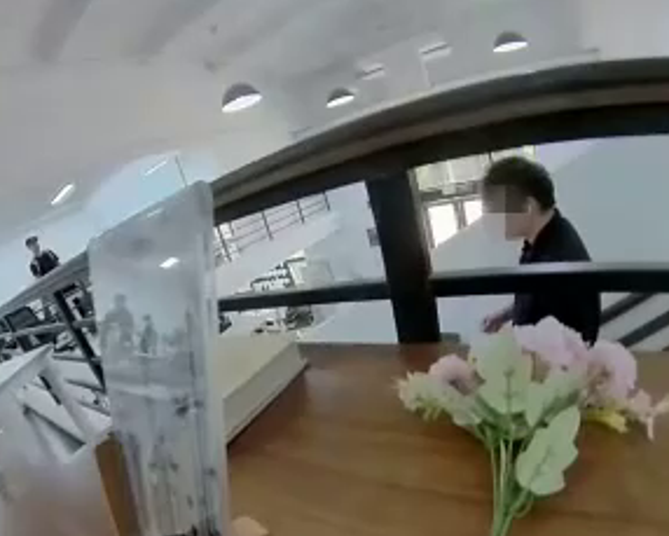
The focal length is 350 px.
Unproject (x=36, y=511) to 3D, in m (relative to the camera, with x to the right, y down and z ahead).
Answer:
(-0.367, 0.289, 0.270)

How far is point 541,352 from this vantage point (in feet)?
0.852

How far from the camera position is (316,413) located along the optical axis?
371mm

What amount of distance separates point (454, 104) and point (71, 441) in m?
2.577

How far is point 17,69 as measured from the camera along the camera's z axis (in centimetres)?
312.6

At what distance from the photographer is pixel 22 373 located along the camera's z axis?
37.42 inches

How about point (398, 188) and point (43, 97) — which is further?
point (43, 97)

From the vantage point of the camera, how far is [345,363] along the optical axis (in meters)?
0.462

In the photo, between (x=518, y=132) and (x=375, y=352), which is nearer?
(x=518, y=132)

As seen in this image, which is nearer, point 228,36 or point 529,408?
point 529,408

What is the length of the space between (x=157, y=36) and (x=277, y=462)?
5.358m

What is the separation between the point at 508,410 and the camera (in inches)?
9.69

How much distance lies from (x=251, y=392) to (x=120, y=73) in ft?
18.136

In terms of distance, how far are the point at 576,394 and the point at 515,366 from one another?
0.172 feet

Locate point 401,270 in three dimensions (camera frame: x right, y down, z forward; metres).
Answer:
(0.095, 0.002, 0.522)

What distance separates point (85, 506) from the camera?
273 mm

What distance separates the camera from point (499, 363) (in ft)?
0.896
